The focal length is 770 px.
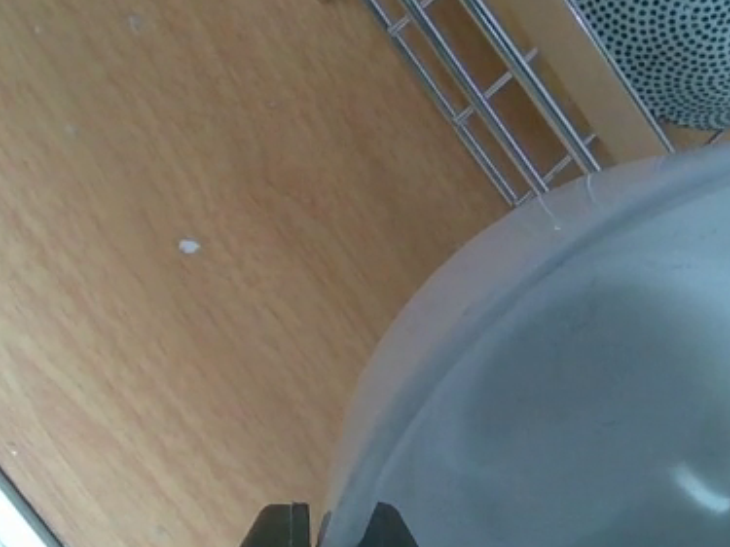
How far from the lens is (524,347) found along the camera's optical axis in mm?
119

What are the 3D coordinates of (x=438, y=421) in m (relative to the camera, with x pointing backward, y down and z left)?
(-0.115, 0.022, -0.011)

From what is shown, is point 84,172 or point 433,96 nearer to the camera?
point 84,172

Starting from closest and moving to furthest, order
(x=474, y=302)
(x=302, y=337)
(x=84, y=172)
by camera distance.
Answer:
(x=474, y=302) → (x=84, y=172) → (x=302, y=337)

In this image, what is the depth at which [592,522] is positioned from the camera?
0.130 meters

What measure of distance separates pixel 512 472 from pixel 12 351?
5.42 inches

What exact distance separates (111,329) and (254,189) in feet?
0.182

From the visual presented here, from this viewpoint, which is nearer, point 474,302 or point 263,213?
point 474,302

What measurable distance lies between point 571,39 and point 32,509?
6.90 inches

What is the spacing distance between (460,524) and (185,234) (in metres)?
0.120

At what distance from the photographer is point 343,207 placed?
0.226 m

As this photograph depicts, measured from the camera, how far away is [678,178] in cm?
8.2

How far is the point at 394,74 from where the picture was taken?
0.231 metres

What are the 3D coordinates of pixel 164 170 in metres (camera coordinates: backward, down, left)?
(-0.209, -0.029, 0.055)

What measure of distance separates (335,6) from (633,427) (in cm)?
15.0

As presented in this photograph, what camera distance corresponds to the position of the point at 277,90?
219 mm

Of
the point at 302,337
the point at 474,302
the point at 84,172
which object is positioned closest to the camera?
the point at 474,302

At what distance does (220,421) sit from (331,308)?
4.6 centimetres

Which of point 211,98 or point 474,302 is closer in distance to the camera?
point 474,302

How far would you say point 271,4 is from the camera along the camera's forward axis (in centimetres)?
21.8

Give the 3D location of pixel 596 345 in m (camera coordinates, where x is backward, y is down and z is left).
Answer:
(-0.123, 0.011, -0.036)

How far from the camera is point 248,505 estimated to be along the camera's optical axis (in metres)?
0.219

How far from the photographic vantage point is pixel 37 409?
19.9 centimetres
